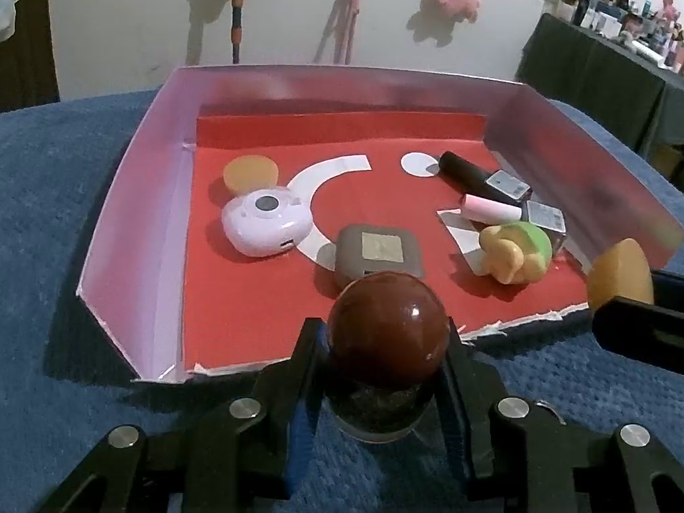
(1) A shout from the camera bounces off each object. Which of the tan disc at [248, 174] or the brown glossy ball at [388, 327] sends its echo back quicker?
Solution: the brown glossy ball
(2) Always grabbing the leftmost remaining item in view, which of the tan disc at [248, 174] or the brown glossy ball at [388, 327] gets picked second?
Solution: the brown glossy ball
(3) Which side of the brown glossy ball at [388, 327] would I tap, left or right as seen in the image, to move it closer to the tan disc at [248, 174]?
Solution: right
